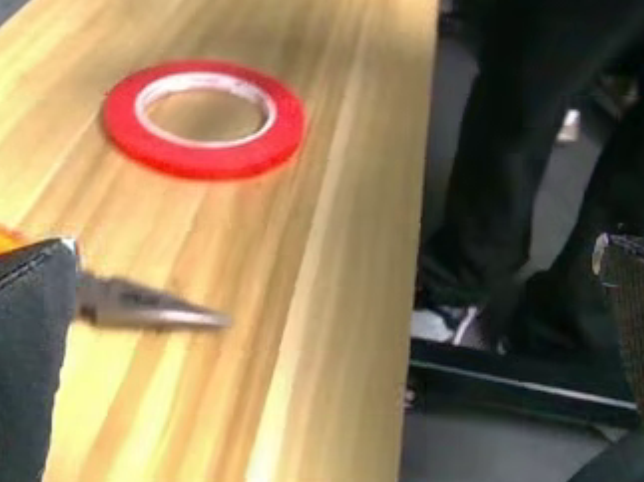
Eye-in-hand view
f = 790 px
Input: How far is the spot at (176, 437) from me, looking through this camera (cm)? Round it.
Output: 30 cm
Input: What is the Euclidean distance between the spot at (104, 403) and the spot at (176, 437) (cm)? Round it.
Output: 3 cm
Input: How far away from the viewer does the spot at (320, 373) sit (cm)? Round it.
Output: 33 cm
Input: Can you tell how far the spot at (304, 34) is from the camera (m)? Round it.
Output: 0.56 m
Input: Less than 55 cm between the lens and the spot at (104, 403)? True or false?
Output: true
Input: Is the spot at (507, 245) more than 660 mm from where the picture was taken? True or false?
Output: true
